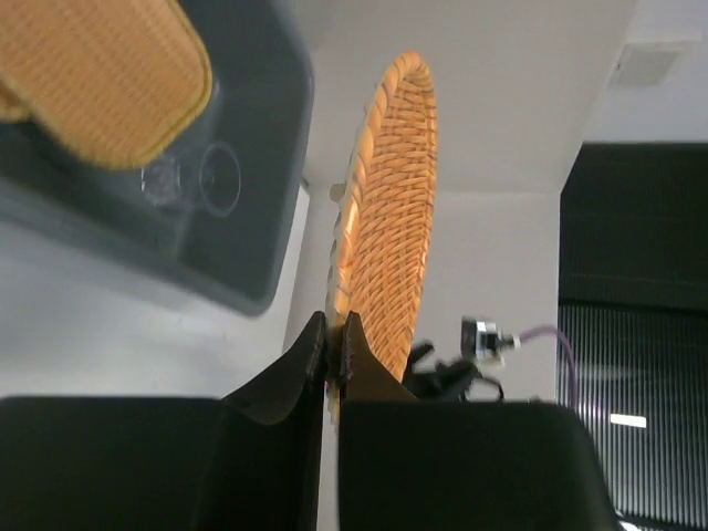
The distance from the camera to the point at column 601, row 19 is 47.4 centimeters.
The distance from the camera to the point at column 201, row 70 is 47.4 centimeters.
The distance from the camera to the point at column 56, row 251 is 41.7 centimeters.
